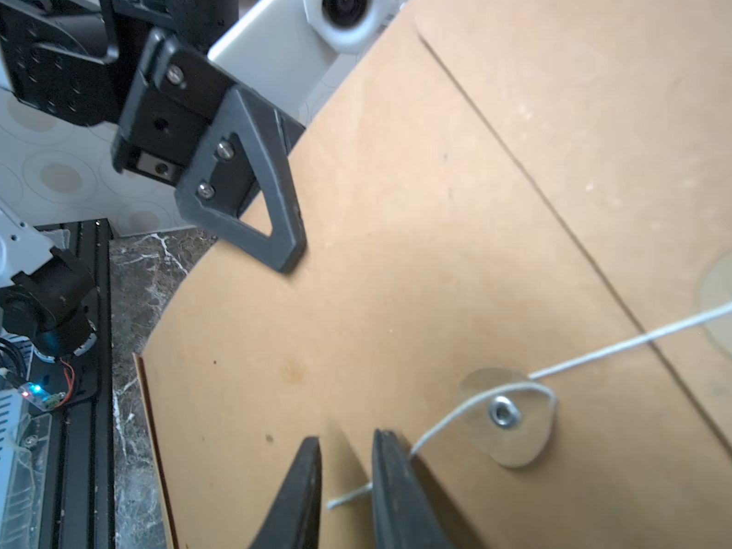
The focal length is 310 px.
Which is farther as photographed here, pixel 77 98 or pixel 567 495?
pixel 77 98

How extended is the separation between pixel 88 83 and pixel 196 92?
0.376ft

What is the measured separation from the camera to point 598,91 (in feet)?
0.24

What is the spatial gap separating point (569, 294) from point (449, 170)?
0.04 m

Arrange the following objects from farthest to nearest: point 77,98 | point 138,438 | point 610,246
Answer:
point 138,438 → point 77,98 → point 610,246

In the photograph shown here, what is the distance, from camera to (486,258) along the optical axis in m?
0.08

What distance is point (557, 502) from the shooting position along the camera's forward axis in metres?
0.07

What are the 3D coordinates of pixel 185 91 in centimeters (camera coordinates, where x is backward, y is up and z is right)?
(-12.6, 7.2, -7.7)

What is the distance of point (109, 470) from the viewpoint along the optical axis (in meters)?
0.35

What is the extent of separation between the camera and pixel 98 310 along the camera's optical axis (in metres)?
0.48

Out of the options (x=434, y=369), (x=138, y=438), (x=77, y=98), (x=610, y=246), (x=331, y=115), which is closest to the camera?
(x=610, y=246)

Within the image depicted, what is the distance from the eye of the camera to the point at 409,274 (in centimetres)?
9.7

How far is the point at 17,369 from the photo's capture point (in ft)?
1.24

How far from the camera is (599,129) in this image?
0.234ft

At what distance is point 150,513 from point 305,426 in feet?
1.18

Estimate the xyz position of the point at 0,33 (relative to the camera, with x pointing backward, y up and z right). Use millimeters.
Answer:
(-161, 126, -207)

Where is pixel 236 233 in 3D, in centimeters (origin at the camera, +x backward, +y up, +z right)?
(-13.7, 1.8, -5.9)

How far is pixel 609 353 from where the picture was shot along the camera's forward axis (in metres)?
0.07

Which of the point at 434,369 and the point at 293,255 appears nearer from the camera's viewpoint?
the point at 434,369

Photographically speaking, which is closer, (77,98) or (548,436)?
(548,436)

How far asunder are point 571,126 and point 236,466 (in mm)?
182

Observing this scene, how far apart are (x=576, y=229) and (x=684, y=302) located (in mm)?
22

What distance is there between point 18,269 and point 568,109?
493 millimetres
